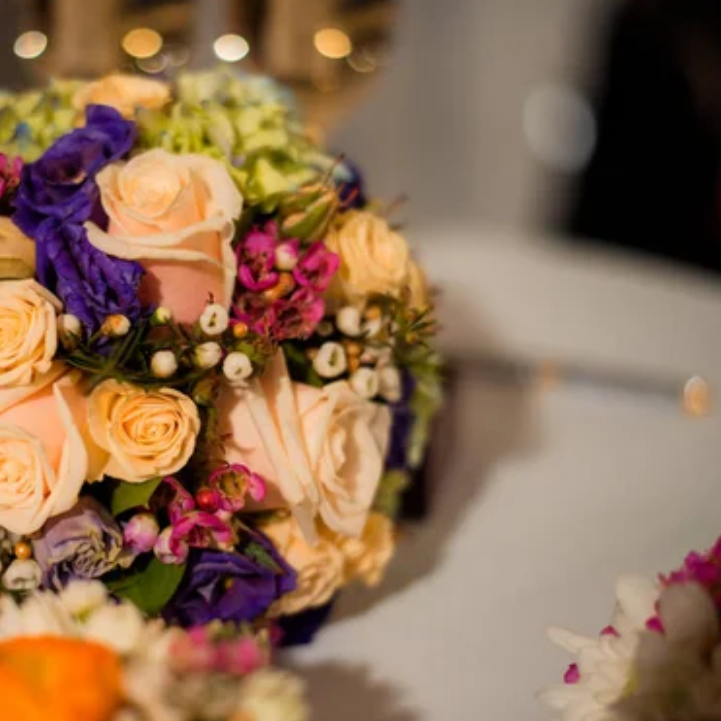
Prompt: In this picture, how far from the camera is the round floral arrangement at (121, 358)? Use a full sentence.
Response: Measured from the camera, the round floral arrangement at (121, 358) is 0.605 metres away.

Prompt: More than 1 metre between the camera and the yellow flower at (142, 430)?
Response: No.

Prompt: Farther one, the point at (449, 560) or the point at (189, 583)? Use a full sentence.
Response: Looking at the point at (449, 560) and the point at (189, 583), the one further back is the point at (449, 560).

Prompt: What's the depth of the cream rose at (308, 446) in this frame? Use a full sentence.
Response: The scene depth at the cream rose at (308, 446) is 0.617 metres.

Prompt: distance from camera to the point at (205, 490)? Use a full sentence.
Response: The point at (205, 490) lies at roughly 0.618 metres from the camera.

Prompt: How far is the point at (185, 362) from where the picture was taken? Use a full sentence.
Response: Looking through the camera, the point at (185, 362) is about 0.613 metres away.

Prompt: Taking depth into account, what's the distance between the round floral arrangement at (121, 358) and the point at (449, 560)? Use a full sentence.
Response: The segment joining the round floral arrangement at (121, 358) and the point at (449, 560) has a length of 0.216 metres.

